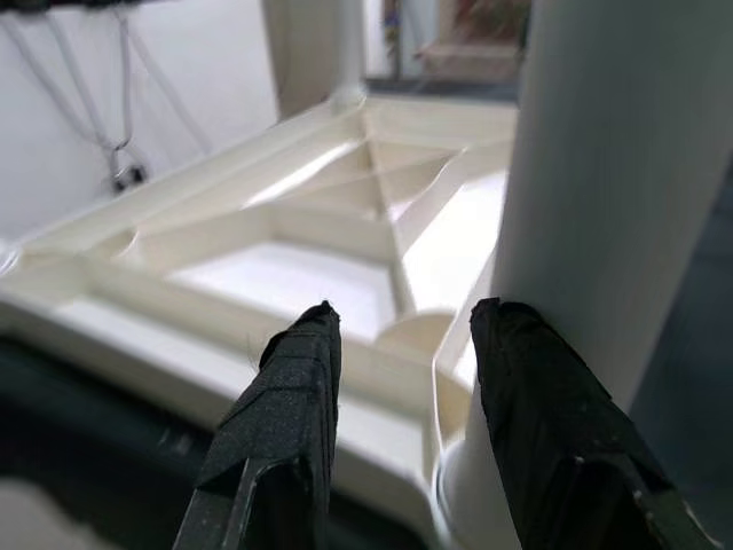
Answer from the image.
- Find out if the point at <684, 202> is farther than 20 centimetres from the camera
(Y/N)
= N
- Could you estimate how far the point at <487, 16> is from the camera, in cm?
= 98.6
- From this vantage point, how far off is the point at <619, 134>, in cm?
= 7.1
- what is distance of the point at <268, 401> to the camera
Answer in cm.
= 6.7
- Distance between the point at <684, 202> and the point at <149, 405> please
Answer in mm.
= 224
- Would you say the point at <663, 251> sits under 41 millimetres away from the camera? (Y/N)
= N
